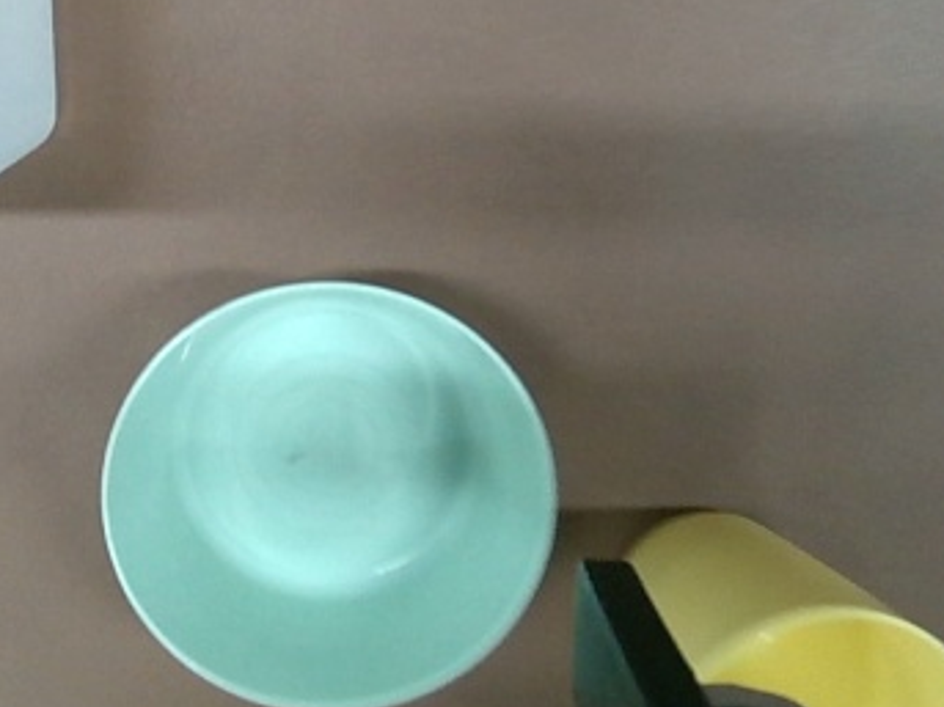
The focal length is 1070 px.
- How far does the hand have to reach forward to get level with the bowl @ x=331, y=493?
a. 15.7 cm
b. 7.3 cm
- a.
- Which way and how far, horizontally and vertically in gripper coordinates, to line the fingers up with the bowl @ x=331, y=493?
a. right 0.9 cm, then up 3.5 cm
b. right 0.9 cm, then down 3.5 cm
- b.
